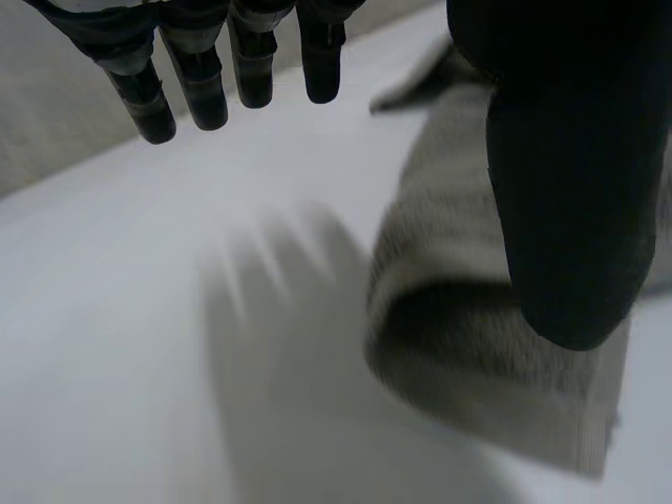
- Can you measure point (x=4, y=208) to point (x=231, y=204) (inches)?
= 14.2
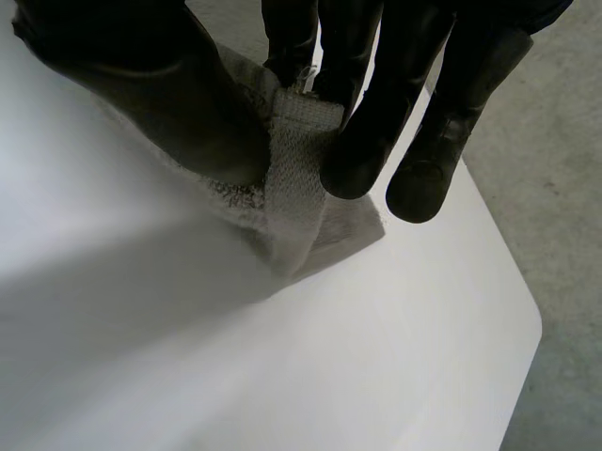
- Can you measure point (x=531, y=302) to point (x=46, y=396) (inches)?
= 29.3
